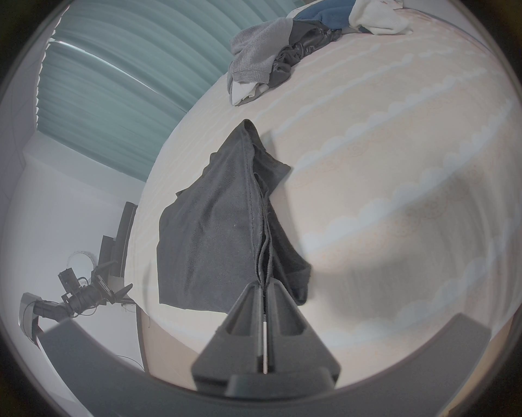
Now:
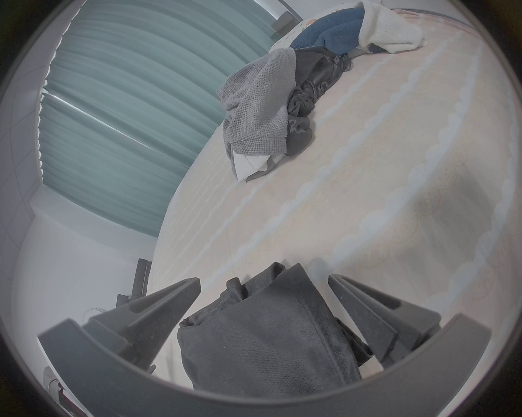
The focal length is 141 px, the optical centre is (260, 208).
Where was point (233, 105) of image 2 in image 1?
[239, 50]
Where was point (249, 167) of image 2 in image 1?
[242, 92]
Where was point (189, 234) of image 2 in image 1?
[183, 154]
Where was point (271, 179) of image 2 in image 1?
[255, 102]
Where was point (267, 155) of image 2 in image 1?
[254, 82]
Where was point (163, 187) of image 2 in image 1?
[159, 130]
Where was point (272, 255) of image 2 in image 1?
hidden
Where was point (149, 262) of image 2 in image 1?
[136, 205]
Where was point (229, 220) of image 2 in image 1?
[220, 131]
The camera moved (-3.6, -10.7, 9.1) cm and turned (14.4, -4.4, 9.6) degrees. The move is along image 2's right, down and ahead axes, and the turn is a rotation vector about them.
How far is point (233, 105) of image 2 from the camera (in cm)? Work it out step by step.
In image 1: (239, 50)
Lens distortion: too large to triangulate
Depth ≈ 18.8 cm
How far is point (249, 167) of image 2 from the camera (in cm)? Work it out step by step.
In image 1: (242, 92)
Lens distortion: too large to triangulate
Depth ≈ 21.1 cm
